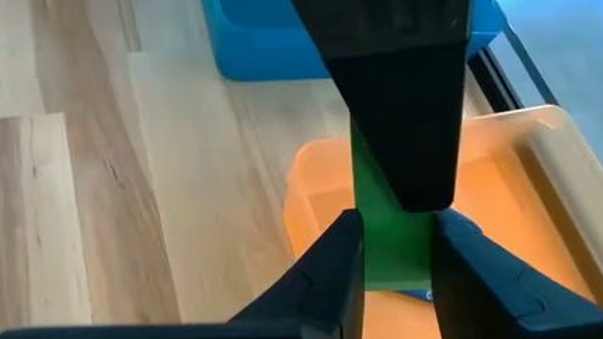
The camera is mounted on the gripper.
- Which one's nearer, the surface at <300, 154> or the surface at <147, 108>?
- The surface at <300, 154>
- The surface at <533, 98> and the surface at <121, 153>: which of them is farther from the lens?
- The surface at <533, 98>
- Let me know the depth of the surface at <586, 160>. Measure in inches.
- ~14.1 inches
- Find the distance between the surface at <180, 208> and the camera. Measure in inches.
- ~12.2 inches
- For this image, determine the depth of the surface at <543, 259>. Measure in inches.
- ~14.6 inches
